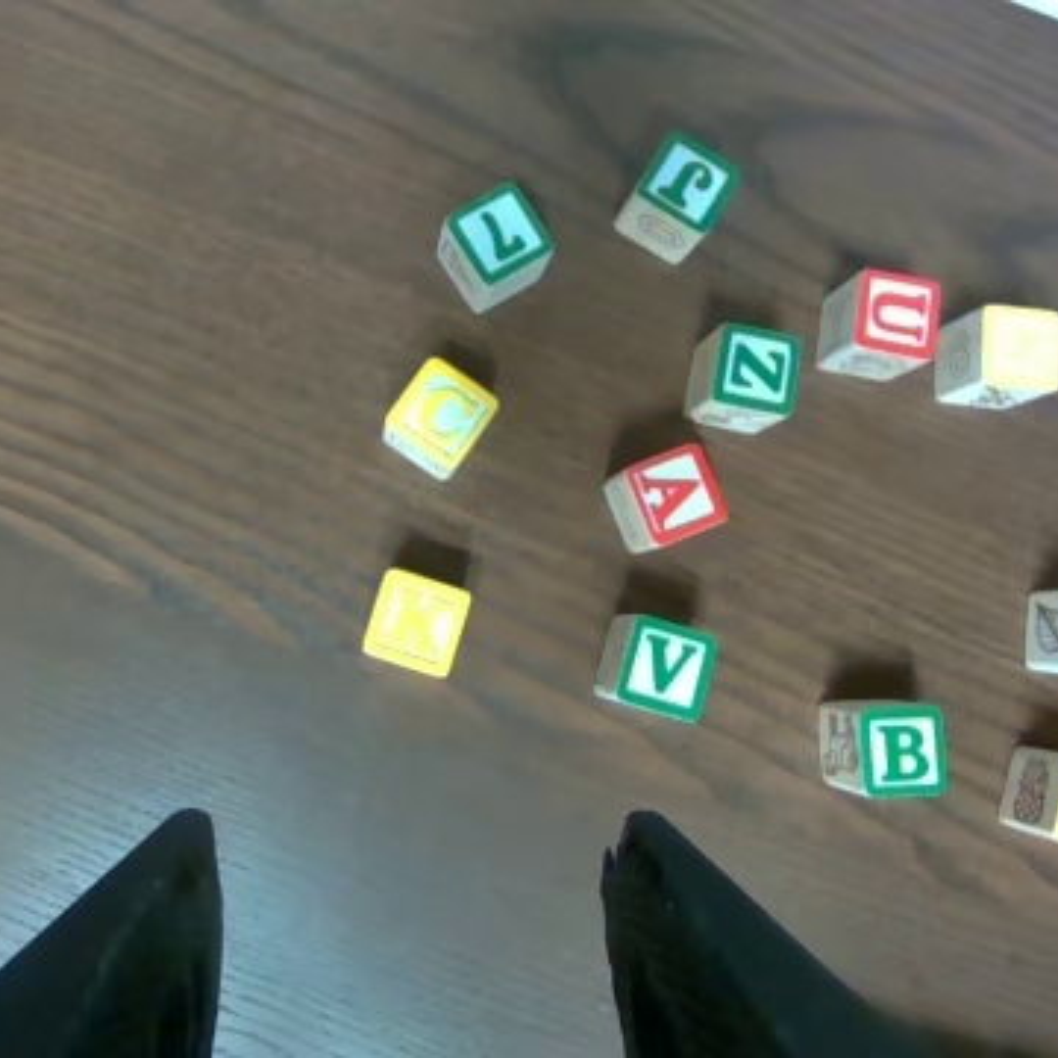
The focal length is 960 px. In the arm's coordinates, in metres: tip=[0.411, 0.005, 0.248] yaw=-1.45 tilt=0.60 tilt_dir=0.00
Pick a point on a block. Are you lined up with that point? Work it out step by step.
Block: pixel (677, 204)
Spot straight below the gripper: (346, 718)
Gap right in the picture ~ 0.115 m
Gap up in the picture ~ 0.183 m
Picture right, in the arm's axes = (cos(yaw), sin(yaw)) = (cos(-1.45), sin(-1.45)) = (0.121, -0.993)
Picture up, in the arm's axes = (-sin(yaw), cos(yaw)) = (0.993, 0.121)
Move = gap right * picture right + gap up * picture up = 0.115 * (0.121, -0.993) + 0.183 * (0.993, 0.121) = (0.196, -0.092) m
Goal = tip + move = (0.411, 0.005) + (0.196, -0.092) = (0.607, -0.087) m
Length of the move = sqrt(0.196**2 + (-0.092)**2) = 0.217 m
Lined up (within 0.02 m)? 0.217 >= 0.02, so no
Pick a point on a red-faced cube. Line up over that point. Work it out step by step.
Red-faced cube: pixel (665, 495)
Spot straight below the gripper: (346, 718)
Gap right in the picture ~ 0.108 m
Gap up in the picture ~ 0.078 m
Picture right, in the arm's axes = (cos(yaw), sin(yaw)) = (cos(-1.45), sin(-1.45)) = (0.121, -0.993)
Picture up, in the arm's axes = (-sin(yaw), cos(yaw)) = (0.993, 0.121)
Move = gap right * picture right + gap up * picture up = 0.108 * (0.121, -0.993) + 0.078 * (0.993, 0.121) = (0.091, -0.098) m
Goal = tip + move = (0.411, 0.005) + (0.091, -0.098) = (0.502, -0.093) m
Length of the move = sqrt(0.091**2 + (-0.098)**2) = 0.134 m
Already lined up (within 0.02 m)? 0.134 >= 0.02, so no
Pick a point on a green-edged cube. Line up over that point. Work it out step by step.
Green-edged cube: pixel (656, 656)
Spot straight below the gripper: (346, 718)
Gap right in the picture ~ 0.104 m
Gap up in the picture ~ 0.023 m
Picture right, in the arm's axes = (cos(yaw), sin(yaw)) = (cos(-1.45), sin(-1.45)) = (0.121, -0.993)
Picture up, in the arm's axes = (-sin(yaw), cos(yaw)) = (0.993, 0.121)
Move = gap right * picture right + gap up * picture up = 0.104 * (0.121, -0.993) + 0.023 * (0.993, 0.121) = (0.035, -0.100) m
Goal = tip + move = (0.411, 0.005) + (0.035, -0.100) = (0.446, -0.095) m
Length of the move = sqrt(0.035**2 + (-0.100)**2) = 0.106 m
Already lined up (within 0.02 m)? 0.106 >= 0.02, so no
